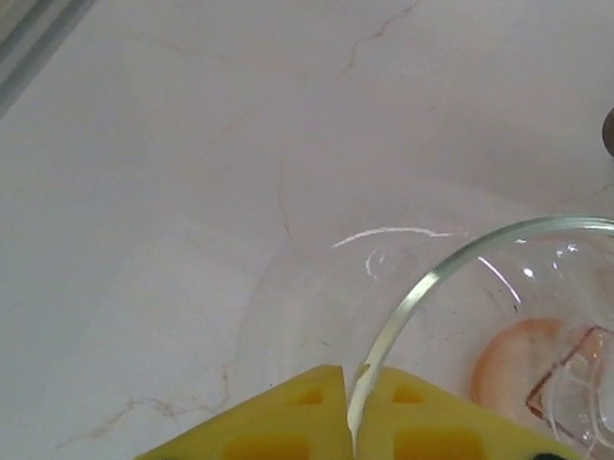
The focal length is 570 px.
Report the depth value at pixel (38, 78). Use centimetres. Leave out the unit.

37.8

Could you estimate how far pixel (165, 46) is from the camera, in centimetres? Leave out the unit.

39.6

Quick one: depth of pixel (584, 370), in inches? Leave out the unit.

5.2

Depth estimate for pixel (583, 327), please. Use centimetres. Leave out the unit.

13.0

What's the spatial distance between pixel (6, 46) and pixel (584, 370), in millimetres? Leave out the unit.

409

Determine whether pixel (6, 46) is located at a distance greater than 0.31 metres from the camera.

yep

